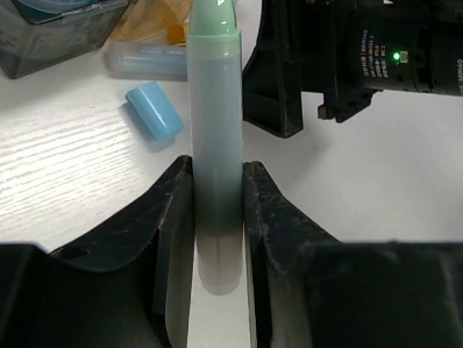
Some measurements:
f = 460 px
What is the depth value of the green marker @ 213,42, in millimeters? 111 millimeters
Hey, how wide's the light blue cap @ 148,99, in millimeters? 23 millimeters
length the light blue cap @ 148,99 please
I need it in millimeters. 42 millimeters
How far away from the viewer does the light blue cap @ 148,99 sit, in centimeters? 30.8 centimeters
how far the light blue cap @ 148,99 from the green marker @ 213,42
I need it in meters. 0.205 meters
